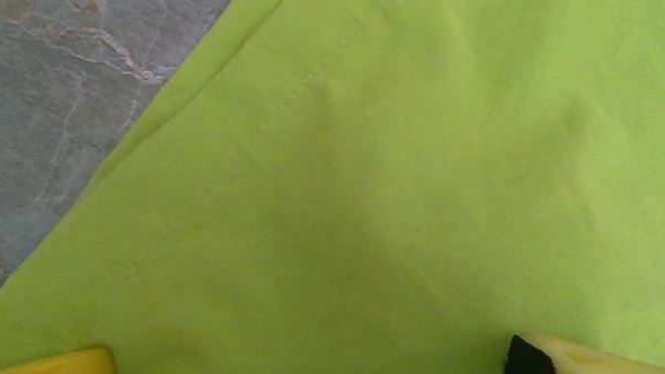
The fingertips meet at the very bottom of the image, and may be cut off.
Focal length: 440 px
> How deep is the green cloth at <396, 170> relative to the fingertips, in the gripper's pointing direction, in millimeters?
36
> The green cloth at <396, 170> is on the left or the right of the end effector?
right
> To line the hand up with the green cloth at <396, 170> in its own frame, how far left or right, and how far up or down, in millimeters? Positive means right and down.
(22, -29)
